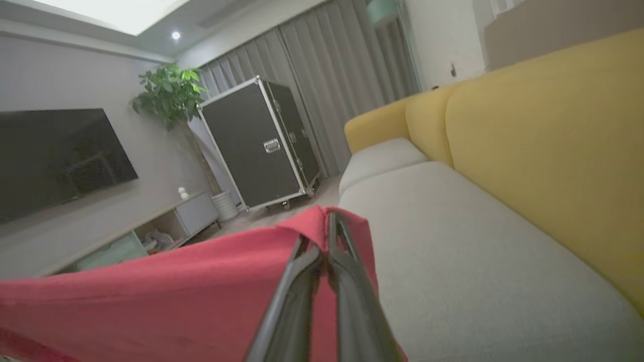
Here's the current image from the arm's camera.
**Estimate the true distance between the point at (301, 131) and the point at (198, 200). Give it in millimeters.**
~1416 millimeters

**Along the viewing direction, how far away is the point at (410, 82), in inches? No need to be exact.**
It's about 121 inches away.

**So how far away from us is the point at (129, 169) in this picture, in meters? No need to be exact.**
It's 2.33 meters away.

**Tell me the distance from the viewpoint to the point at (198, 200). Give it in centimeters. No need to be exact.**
268 centimeters.

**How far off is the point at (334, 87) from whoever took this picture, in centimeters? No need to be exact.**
It's about 321 centimeters away.

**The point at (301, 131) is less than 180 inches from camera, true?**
Yep.

